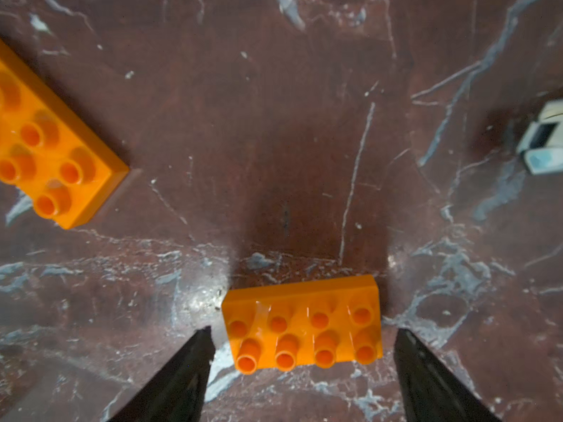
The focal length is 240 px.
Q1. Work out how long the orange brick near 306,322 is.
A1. approx. 60 mm

